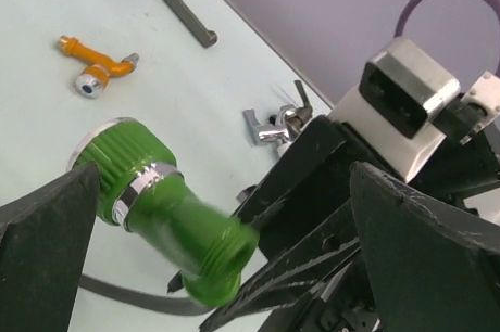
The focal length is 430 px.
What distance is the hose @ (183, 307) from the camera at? That's 0.498 metres.
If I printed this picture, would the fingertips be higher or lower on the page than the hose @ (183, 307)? The fingertips are higher in the picture.
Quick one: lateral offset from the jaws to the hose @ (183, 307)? About 0.052 metres to the left, I think.
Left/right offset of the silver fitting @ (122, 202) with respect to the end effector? It's 0.039 metres to the left.
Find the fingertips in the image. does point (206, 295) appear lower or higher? In the image, point (206, 295) appears lower than the fingertips.
